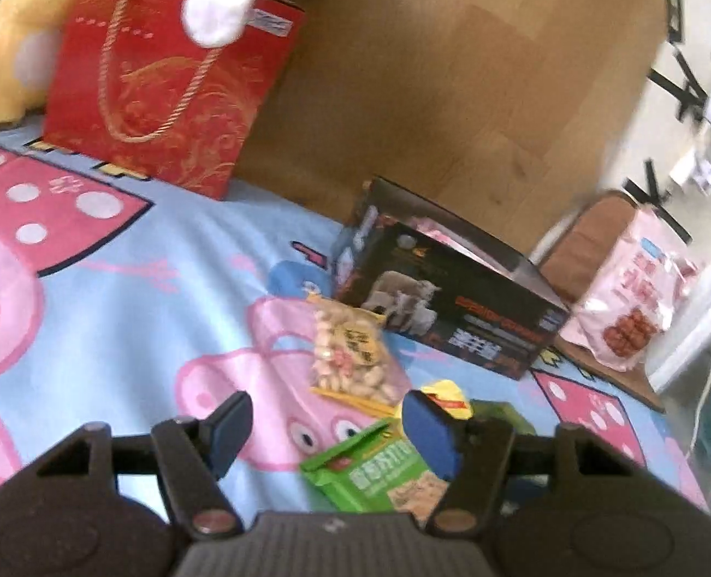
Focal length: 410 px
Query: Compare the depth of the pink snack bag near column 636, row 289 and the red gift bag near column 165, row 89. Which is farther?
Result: the pink snack bag
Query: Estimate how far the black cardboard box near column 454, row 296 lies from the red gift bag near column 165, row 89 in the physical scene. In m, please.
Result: 0.292 meters
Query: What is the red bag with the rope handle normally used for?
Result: Carrying gifts or purchases.
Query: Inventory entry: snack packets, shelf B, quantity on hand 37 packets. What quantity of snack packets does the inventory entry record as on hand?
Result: 37 packets.
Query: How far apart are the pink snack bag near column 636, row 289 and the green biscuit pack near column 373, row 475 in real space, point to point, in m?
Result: 0.481 meters
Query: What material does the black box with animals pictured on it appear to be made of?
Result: It appears to be made of cardboard.
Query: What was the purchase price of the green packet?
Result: The photo cannot show that.
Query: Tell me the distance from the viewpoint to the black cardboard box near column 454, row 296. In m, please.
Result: 0.302 meters
